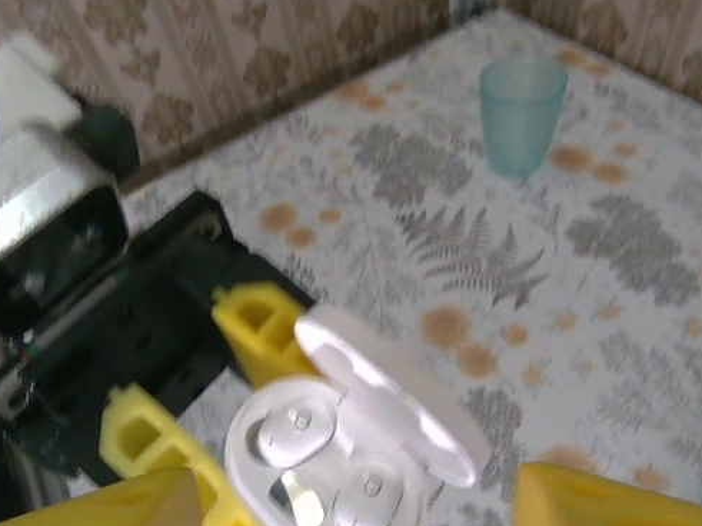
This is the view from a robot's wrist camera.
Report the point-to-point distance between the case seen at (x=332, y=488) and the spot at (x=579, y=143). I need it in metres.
0.54m

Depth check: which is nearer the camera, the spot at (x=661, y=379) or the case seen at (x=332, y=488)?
The case seen at (x=332, y=488)

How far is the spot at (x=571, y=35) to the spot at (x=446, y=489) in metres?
0.60m

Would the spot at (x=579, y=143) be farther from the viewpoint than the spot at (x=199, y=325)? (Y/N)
Y

